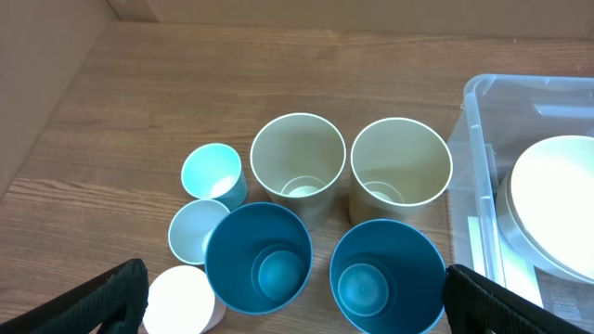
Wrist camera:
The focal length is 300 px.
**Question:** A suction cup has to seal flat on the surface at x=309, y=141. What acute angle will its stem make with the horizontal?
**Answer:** Around 2 deg

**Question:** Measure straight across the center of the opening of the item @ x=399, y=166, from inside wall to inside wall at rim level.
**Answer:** Around 8.5 cm

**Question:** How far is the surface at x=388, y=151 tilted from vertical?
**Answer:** Around 0 deg

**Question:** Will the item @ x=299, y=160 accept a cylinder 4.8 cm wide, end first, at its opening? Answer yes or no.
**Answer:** Yes

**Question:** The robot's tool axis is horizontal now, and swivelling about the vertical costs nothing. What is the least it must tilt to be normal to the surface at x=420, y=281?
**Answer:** Around 5 deg

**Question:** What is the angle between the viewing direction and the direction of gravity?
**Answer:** Around 26 deg

